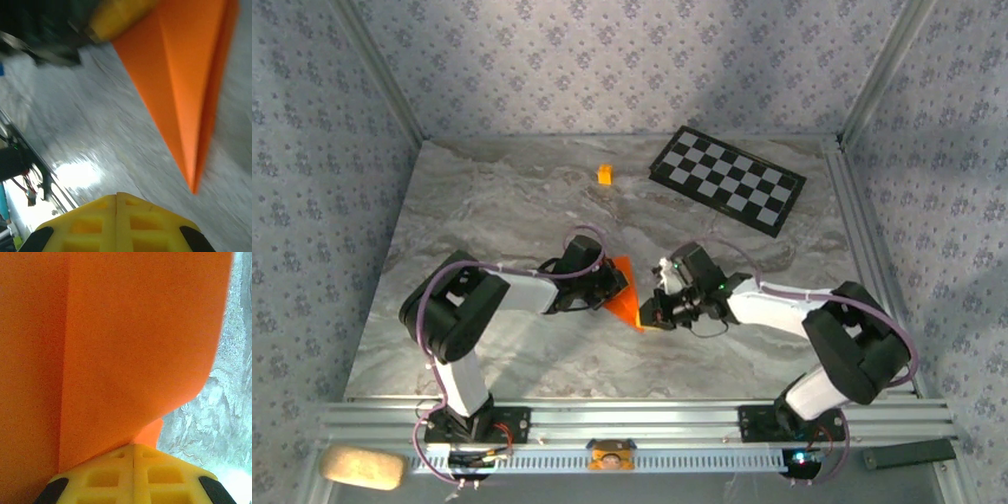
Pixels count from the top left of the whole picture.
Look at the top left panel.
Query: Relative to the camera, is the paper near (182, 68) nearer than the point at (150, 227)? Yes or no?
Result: no
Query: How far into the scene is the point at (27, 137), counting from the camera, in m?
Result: 0.371 metres
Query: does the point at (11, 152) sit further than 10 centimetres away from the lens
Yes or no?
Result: yes
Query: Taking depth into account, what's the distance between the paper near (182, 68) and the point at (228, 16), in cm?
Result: 3.1 centimetres
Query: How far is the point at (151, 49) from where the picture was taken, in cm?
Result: 12.5 centimetres
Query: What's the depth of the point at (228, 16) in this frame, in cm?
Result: 9.1 centimetres
